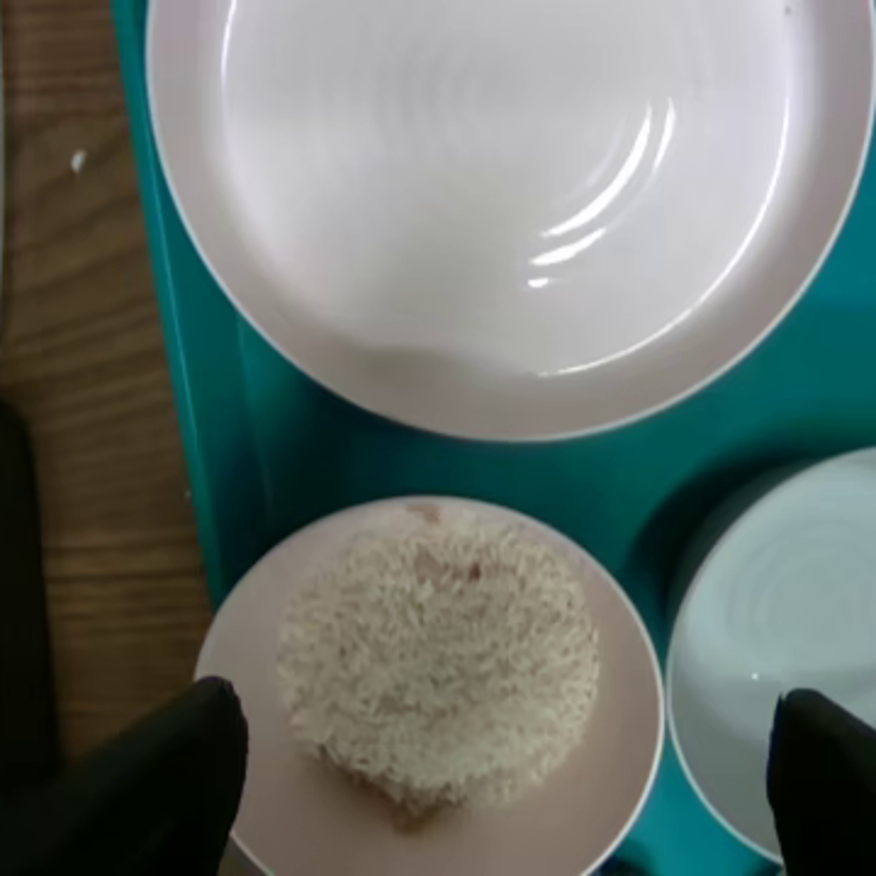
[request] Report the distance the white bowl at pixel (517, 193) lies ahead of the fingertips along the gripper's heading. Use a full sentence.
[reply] Along the gripper's pointing direction, the white bowl at pixel (517, 193) lies ahead of the fingertips by 16.2 cm.
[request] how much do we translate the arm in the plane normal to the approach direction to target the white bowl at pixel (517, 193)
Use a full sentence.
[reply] Centering the claw on the white bowl at pixel (517, 193) means moving it 0.2 cm to the right and 3.6 cm up.
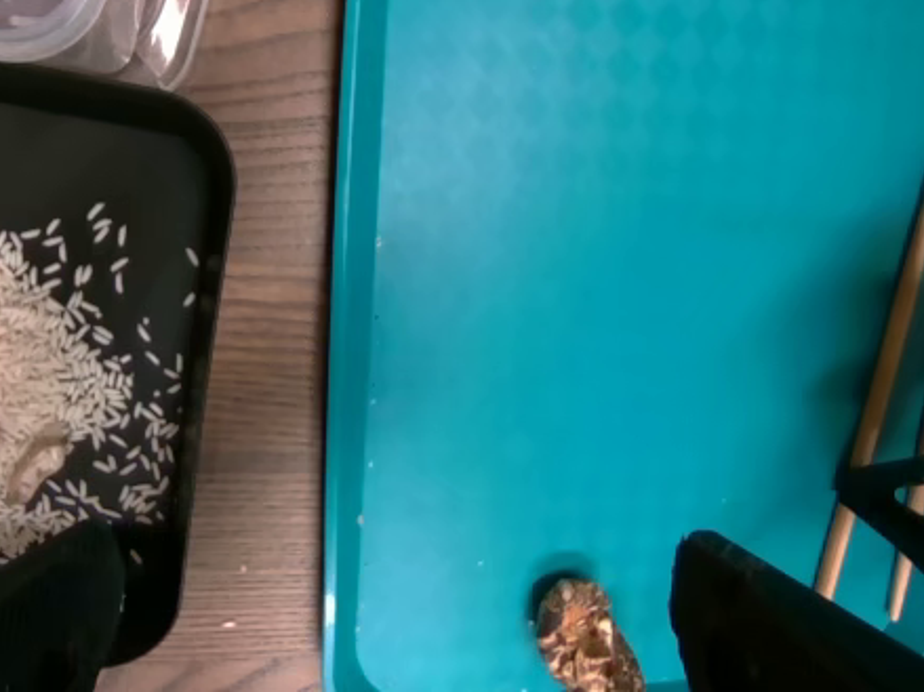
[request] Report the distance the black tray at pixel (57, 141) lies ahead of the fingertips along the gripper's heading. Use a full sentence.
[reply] Along the gripper's pointing direction, the black tray lies ahead of the fingertips by 15.7 cm.
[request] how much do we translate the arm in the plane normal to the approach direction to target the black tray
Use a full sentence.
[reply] Centering the claw on the black tray means moving it 11.3 cm to the left and 2.5 cm up.
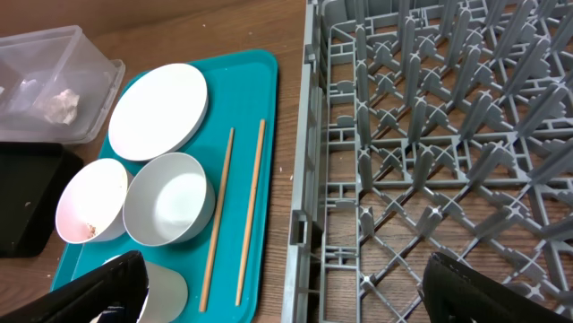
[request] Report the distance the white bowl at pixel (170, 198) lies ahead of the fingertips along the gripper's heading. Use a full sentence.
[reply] Along the gripper's pointing direction, the white bowl at pixel (170, 198) lies ahead of the fingertips by 27.6 cm.
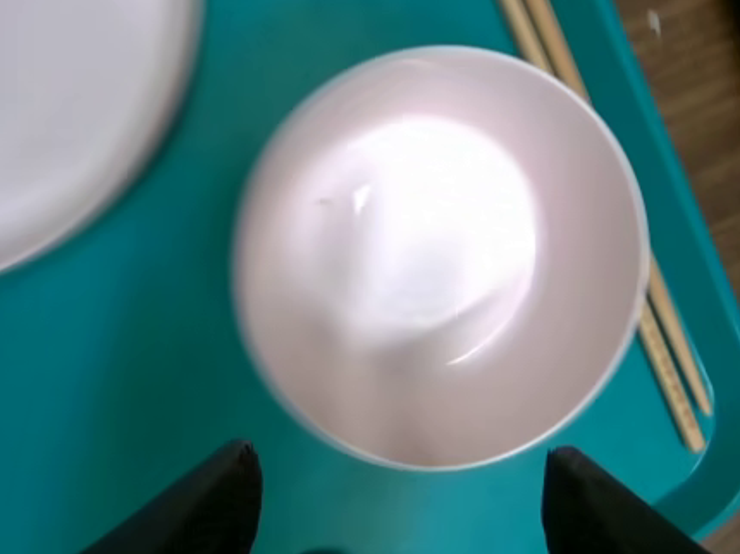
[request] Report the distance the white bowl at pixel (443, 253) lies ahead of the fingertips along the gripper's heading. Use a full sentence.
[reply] Along the gripper's pointing direction, the white bowl at pixel (443, 253) lies ahead of the fingertips by 11.4 cm.
